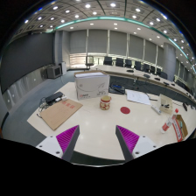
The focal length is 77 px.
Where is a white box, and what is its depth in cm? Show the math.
Position in the image: (91, 85)
Opposite edges: (75, 86), (108, 84)
Apparent size = √((108 − 75)² + (86 − 84)²) = 33 px
Physical size ≈ 31.2 cm
Distance = focal length × physical size ÷ apparent size = 77 × 31.2 ÷ 33 = 72.8 cm
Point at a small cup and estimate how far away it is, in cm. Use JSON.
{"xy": [105, 102], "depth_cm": 58.2}
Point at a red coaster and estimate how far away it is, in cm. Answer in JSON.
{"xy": [125, 110], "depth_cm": 62.0}
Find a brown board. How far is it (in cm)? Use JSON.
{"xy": [60, 112], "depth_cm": 55.7}
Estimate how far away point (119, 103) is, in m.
0.700
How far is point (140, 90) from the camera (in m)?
2.352
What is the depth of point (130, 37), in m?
3.552
